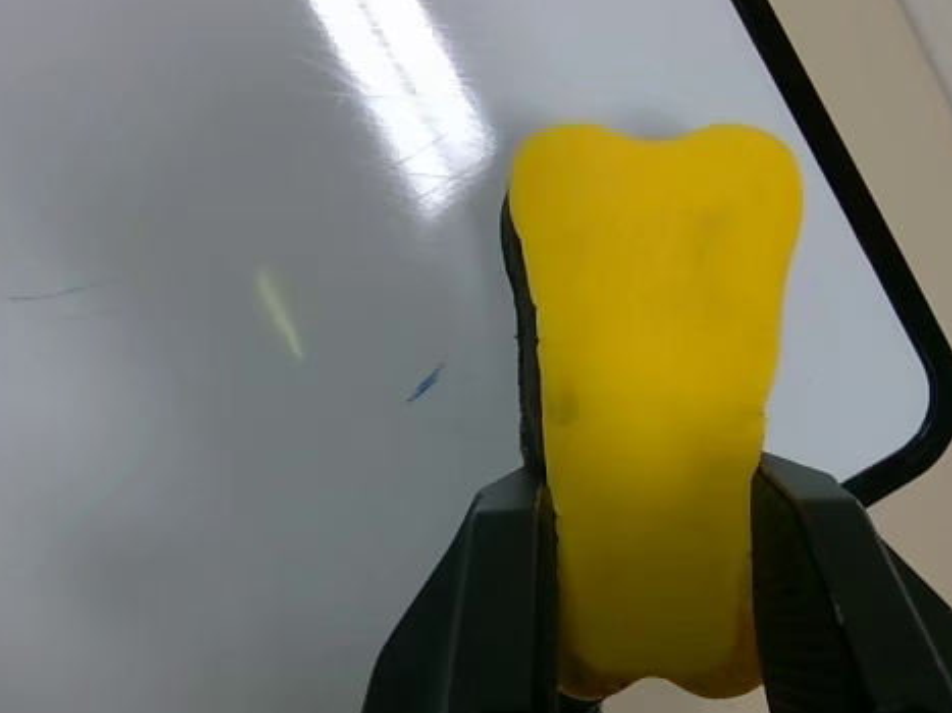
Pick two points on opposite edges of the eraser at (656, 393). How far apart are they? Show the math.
True size: about 6.4 cm
Edges: (656, 139), (656, 677)
Size in the image = 677 - 139 = 538 px
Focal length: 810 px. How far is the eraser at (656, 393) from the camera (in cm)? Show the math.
Distance from the camera = focal length * true size / size in the image = 810 * 6.4 / 538 = 9.6 cm
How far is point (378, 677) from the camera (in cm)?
6.7
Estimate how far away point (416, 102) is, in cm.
11.5
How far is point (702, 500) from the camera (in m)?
0.091
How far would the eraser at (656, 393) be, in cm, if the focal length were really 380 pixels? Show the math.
Distance from the camera = focal length * true size / size in the image = 380 * 6.4 / 538 = 4.5 cm
